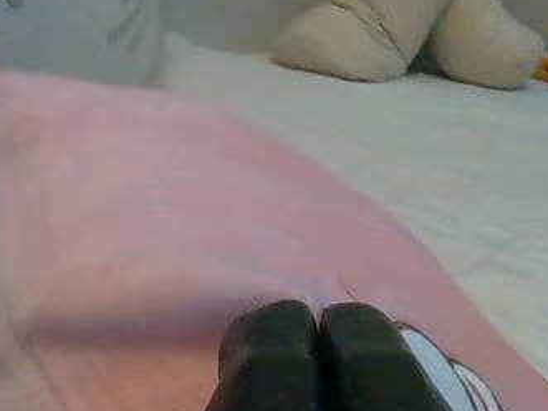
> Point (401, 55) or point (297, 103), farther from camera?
point (401, 55)
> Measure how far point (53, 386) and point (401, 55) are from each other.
44.3in
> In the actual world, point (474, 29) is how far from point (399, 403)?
48.7in
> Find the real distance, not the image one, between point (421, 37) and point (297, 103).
14.8in
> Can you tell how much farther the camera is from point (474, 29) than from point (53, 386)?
41.3in
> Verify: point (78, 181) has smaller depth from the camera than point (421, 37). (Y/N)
Y
